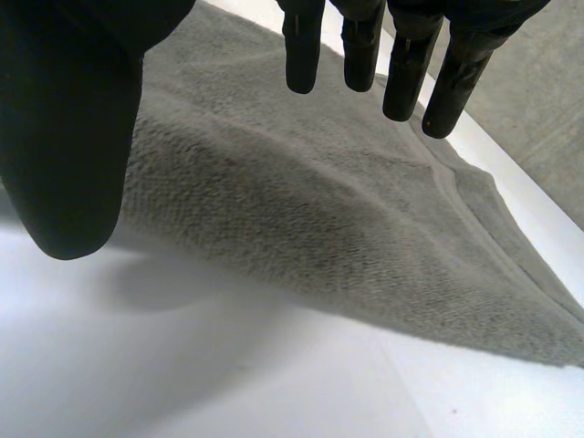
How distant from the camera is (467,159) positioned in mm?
470

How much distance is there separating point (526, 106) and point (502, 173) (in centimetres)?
17.0

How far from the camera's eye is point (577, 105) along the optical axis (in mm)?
545

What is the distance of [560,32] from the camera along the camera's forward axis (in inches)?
21.88

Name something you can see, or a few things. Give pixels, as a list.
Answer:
- towel [318,228]

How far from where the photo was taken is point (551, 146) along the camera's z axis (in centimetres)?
57.2

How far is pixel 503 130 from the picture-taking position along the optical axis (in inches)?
24.56

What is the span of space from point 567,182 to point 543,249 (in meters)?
0.24

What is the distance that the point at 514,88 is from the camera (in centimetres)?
60.7

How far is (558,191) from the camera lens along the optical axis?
567 mm

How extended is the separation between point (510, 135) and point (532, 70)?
0.348ft

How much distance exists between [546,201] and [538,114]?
0.484ft

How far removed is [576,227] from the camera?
540mm

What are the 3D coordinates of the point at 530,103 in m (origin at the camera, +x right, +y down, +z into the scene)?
(0.401, -0.187, 0.591)

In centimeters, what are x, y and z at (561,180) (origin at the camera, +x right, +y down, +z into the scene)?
(43.2, -5.7, 56.4)
